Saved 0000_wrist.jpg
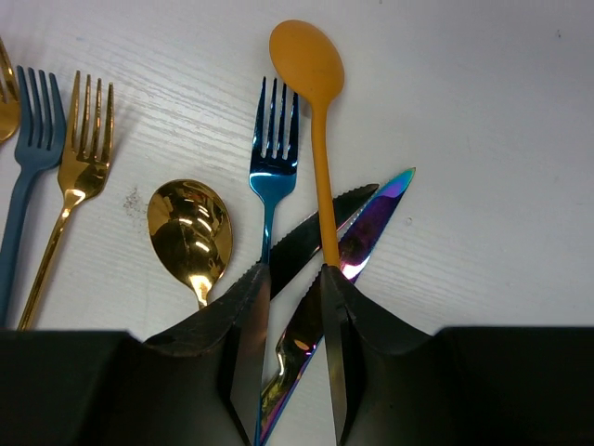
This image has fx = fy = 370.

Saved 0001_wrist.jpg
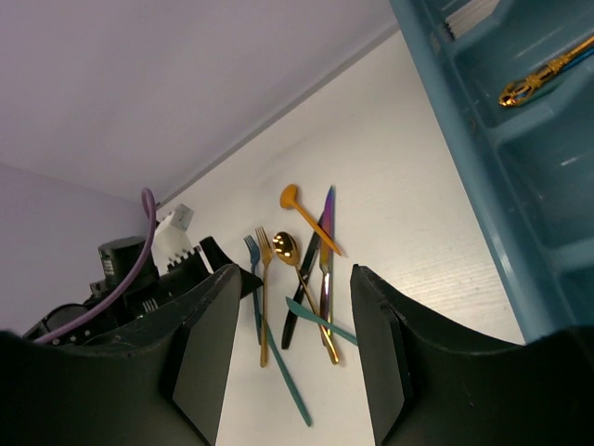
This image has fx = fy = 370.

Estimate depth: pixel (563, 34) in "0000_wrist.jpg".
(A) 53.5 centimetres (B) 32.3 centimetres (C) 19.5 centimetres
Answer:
C
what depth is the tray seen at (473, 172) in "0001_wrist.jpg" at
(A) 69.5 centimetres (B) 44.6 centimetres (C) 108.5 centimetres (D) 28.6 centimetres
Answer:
D
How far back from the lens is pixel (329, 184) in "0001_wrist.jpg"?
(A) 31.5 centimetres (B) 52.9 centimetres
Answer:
B
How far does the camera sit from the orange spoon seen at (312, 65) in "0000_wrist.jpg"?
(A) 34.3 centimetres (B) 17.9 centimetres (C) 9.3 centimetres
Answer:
B
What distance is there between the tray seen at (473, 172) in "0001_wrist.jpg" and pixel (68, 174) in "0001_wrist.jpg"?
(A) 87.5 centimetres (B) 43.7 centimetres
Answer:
A
